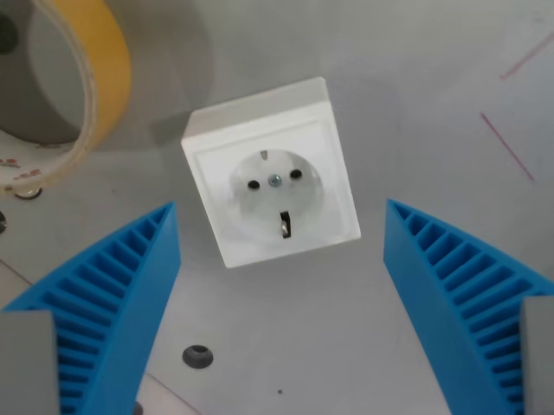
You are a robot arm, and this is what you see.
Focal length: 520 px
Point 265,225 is 4 centimeters above the table.
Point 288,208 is 3 centimeters above the table.
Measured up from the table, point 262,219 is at 4 centimeters.
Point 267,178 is 3 centimeters above the table.
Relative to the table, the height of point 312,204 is 4 centimeters.
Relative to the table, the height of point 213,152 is 5 centimeters.
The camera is 24 centimeters above the table.
